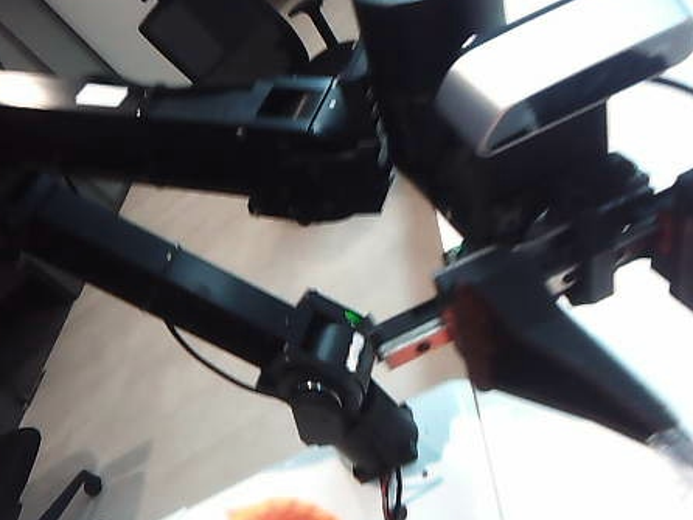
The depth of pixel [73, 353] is 324.1cm.
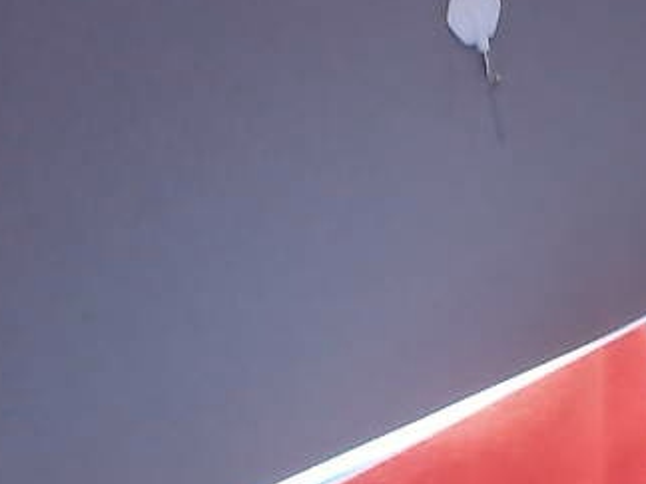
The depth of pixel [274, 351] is 50.3cm.
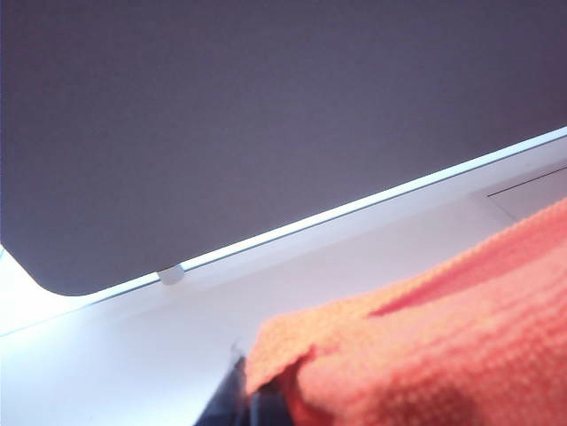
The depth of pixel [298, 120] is 32.6cm.
